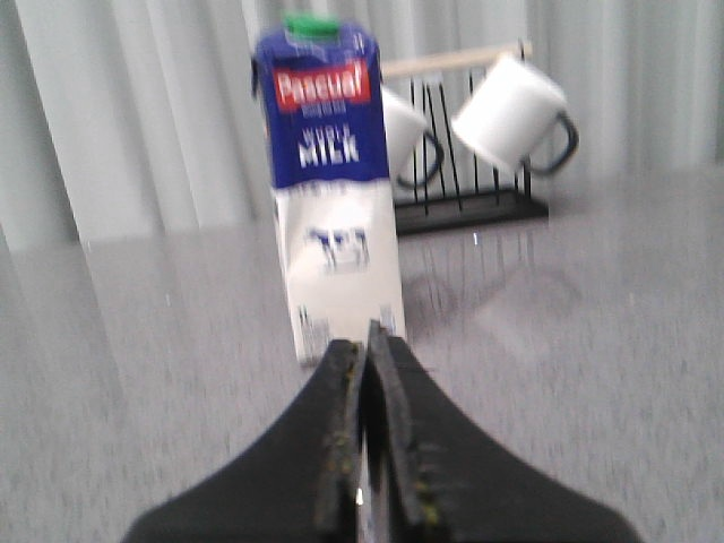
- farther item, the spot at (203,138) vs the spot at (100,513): the spot at (203,138)
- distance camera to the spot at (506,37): 70.3 centimetres
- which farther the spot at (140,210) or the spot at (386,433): the spot at (140,210)
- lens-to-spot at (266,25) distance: 70.6 centimetres
